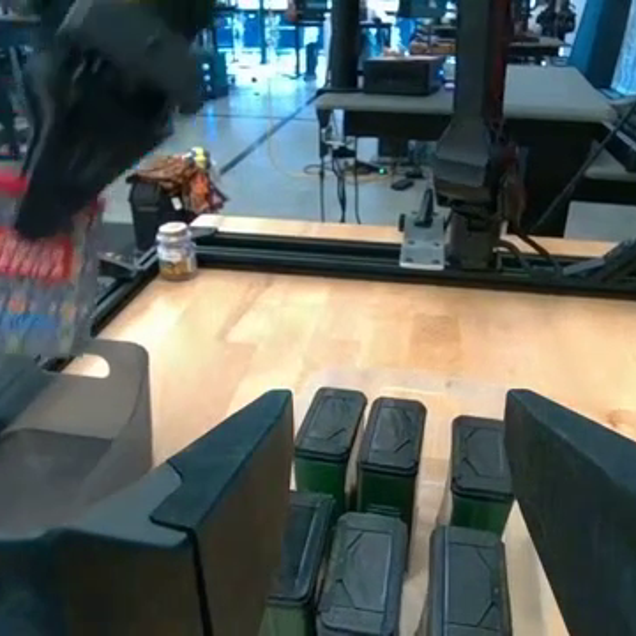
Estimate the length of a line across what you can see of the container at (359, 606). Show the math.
True span ≈ 3.0 cm
Edges: (327, 572), (402, 581)
Span in pixels = √((402 − 327)² + (581 − 572)²) = 76 px
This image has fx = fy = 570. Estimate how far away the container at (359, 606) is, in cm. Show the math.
Distance from the camera = focal length × true span / span in pixels = 570 × 3.0 / 76 = 22.5 cm
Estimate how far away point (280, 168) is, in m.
3.747
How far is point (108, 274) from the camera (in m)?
0.619
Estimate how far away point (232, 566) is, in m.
0.073
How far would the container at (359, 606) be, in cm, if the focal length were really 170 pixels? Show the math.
Distance from the camera = focal length × true span / span in pixels = 170 × 3.0 / 76 = 6.7 cm
